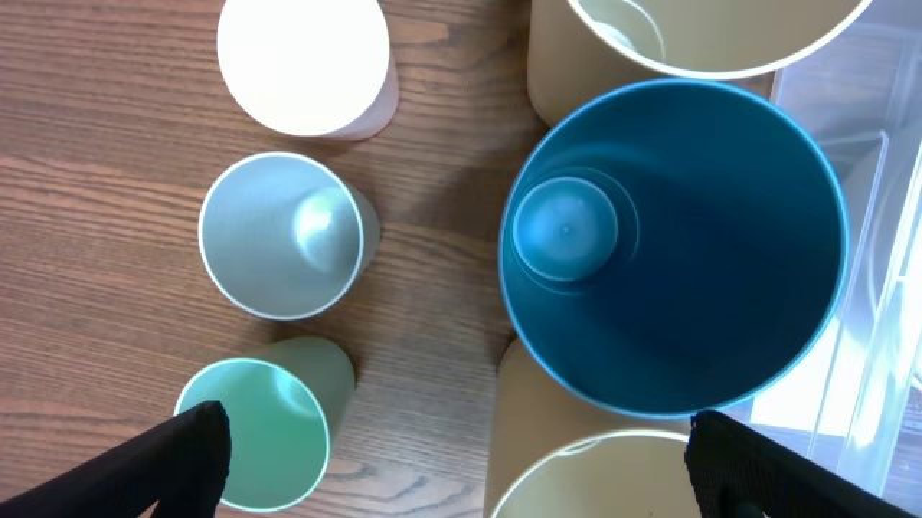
### The arm sets a ruler down so it separates the mint cup at column 283, row 389 from the big blue cup at column 673, row 239. Which side of the ruler is the mint cup at column 283, row 389 on in the image, right or left?
Left.

### Putting the mint cup at column 283, row 389 and the big blue cup at column 673, row 239 in a lunchbox without changing their sideways order in the image, on which side does the mint cup at column 283, row 389 end up: right or left?
Left.

